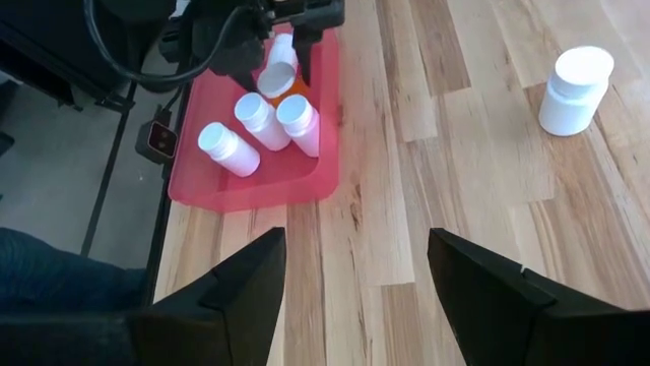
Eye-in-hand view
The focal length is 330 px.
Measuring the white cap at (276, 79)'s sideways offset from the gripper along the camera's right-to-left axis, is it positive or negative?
Positive
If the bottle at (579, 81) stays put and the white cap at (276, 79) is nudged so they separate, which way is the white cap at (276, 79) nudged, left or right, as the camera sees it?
Left
